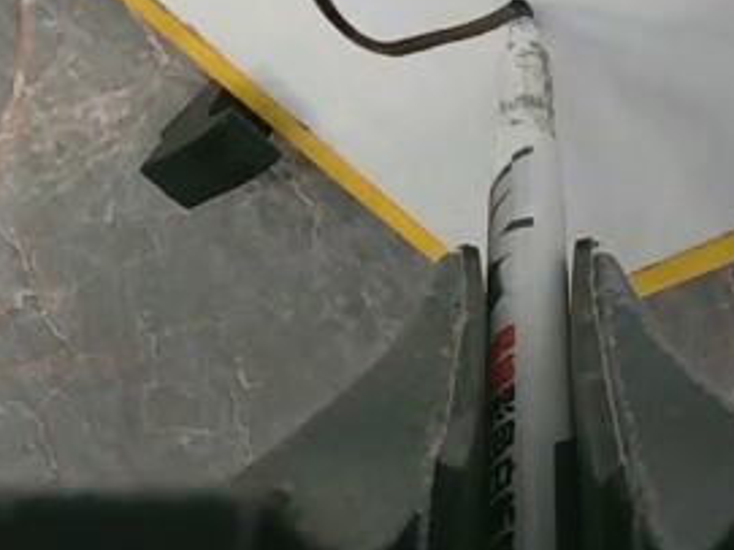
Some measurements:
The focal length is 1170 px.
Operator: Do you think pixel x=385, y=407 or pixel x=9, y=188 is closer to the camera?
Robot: pixel x=385, y=407
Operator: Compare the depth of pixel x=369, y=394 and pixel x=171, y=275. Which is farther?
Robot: pixel x=171, y=275
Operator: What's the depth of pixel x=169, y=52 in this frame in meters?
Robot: about 0.24 m
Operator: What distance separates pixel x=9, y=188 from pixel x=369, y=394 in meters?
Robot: about 0.17 m
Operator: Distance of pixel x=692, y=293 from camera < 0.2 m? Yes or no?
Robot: no
